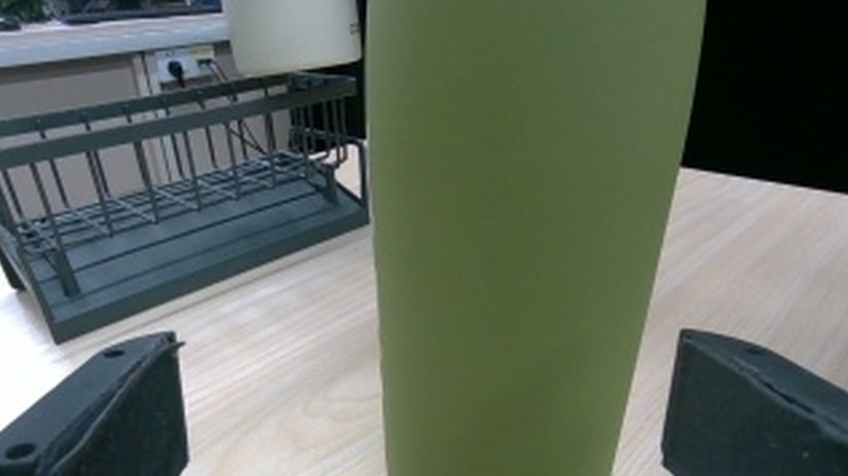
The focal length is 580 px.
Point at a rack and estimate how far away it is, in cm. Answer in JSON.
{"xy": [121, 207], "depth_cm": 37.9}
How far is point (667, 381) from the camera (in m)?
0.254
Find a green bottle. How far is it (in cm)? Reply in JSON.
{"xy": [531, 89], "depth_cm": 10.0}
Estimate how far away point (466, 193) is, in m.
0.112
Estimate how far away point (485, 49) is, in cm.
9.8
